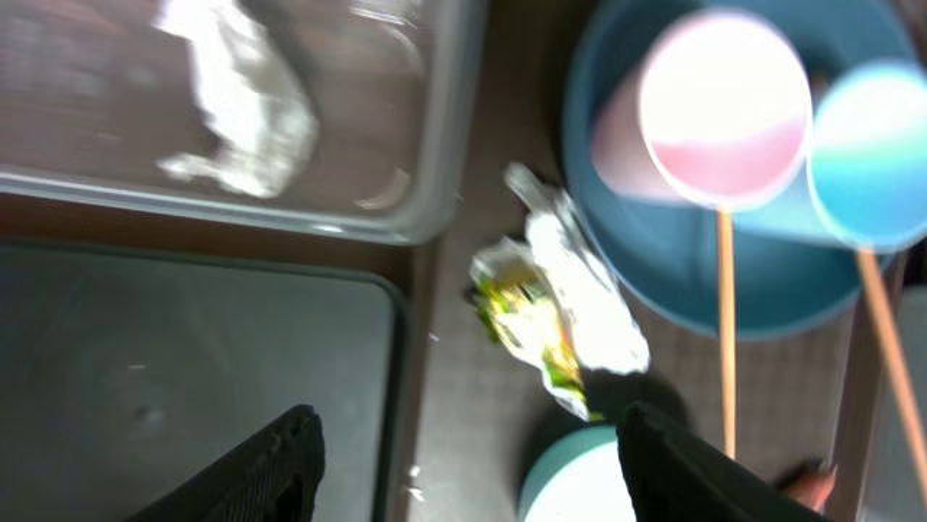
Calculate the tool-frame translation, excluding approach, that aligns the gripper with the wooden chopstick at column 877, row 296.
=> Right 209 millimetres, down 48 millimetres
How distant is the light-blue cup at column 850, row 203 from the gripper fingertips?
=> 236 millimetres
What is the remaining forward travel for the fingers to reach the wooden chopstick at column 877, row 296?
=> 134 millimetres
